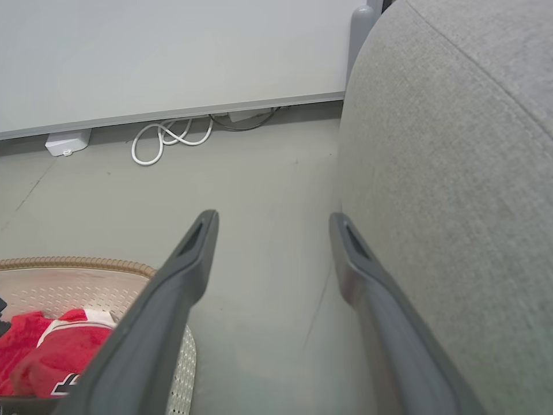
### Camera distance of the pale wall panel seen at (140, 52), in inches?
21.0

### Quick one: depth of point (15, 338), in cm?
33.2

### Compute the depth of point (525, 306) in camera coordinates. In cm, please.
9.1

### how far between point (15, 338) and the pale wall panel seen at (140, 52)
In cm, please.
50.7

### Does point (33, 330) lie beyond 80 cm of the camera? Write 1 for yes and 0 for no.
0

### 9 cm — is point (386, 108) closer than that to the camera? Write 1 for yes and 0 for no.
0

